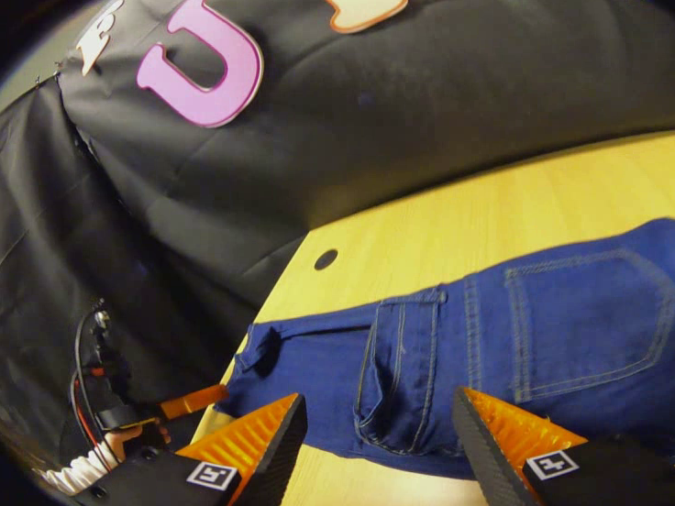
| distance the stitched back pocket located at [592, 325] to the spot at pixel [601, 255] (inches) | 3.5 |
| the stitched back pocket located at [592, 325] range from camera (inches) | 5.9 |
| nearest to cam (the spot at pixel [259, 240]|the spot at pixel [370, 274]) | spot at pixel [370, 274] |
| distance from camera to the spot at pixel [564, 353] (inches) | 6.0 |
